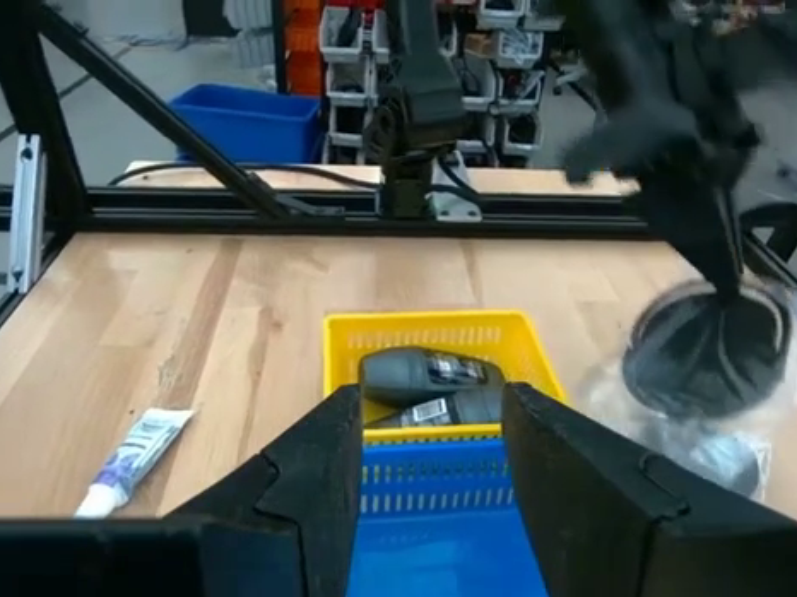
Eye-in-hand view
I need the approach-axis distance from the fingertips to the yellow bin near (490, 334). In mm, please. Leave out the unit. 289
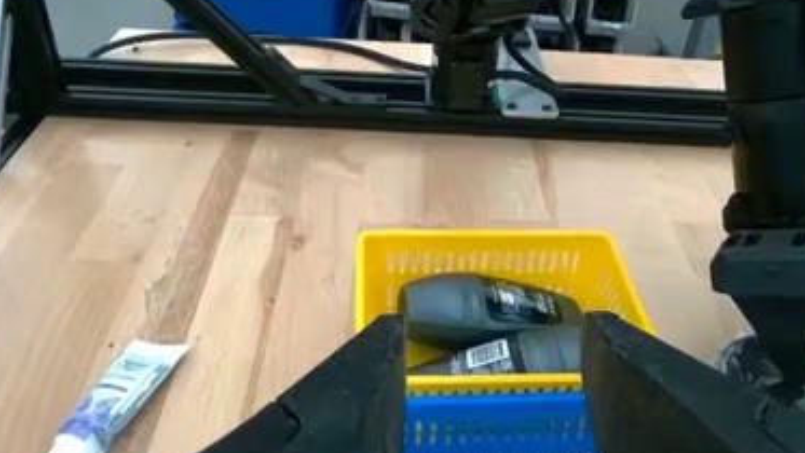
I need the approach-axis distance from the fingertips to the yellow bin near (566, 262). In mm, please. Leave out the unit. 288
